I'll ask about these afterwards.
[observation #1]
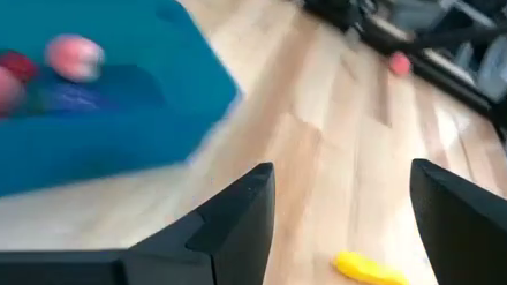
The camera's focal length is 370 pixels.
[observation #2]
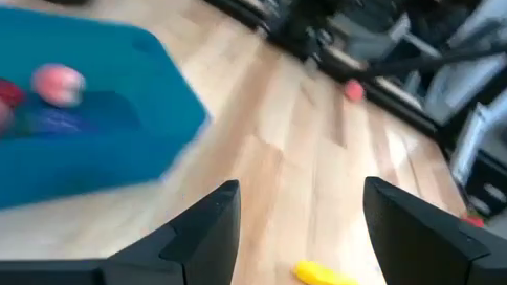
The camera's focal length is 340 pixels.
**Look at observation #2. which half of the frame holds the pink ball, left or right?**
left

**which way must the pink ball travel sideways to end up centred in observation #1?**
right

